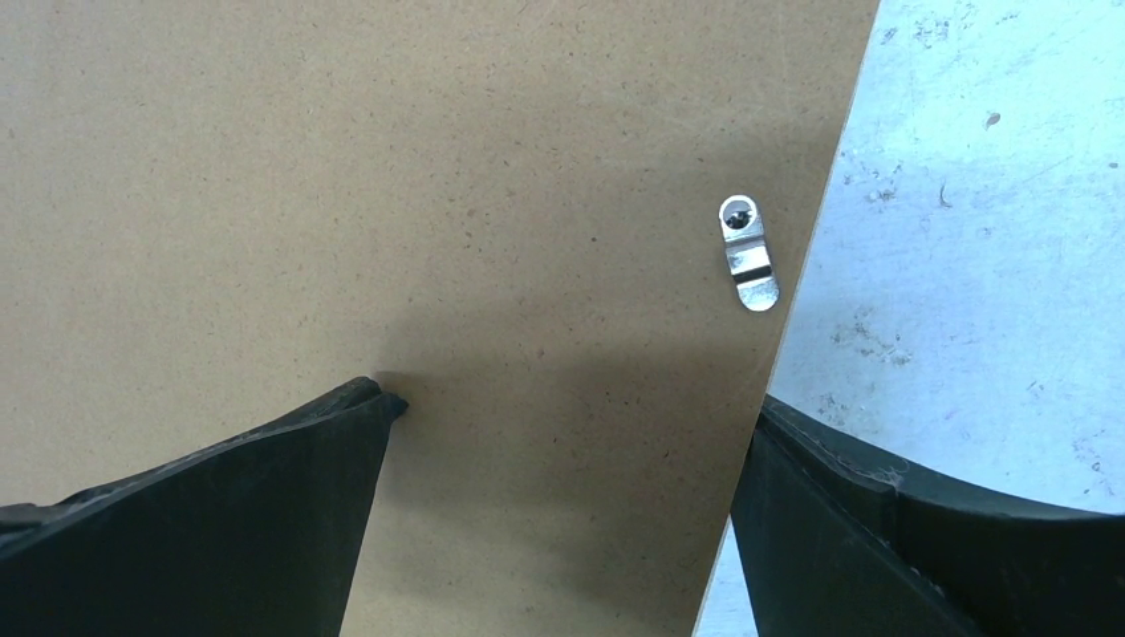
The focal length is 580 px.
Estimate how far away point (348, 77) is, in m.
0.140
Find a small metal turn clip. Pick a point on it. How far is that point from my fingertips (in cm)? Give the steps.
Where the fingertips would meet: at (546, 388), depth ~ 14.9 cm
Small metal turn clip: at (743, 228), depth ~ 11.2 cm
Ahead = object depth - fingertip depth = 11.2 - 14.9 = -3.7 cm
Right of the fingertips ~ 3.9 cm
Down from the fingertips ~ -3.6 cm
Distance = sqrt(ahead**2 + right**2 + down**2) = sqrt((-3.7)**2 + 3.9**2 + (-3.6)**2) = 6.5 cm
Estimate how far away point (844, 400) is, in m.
0.211
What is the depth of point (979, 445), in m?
0.208
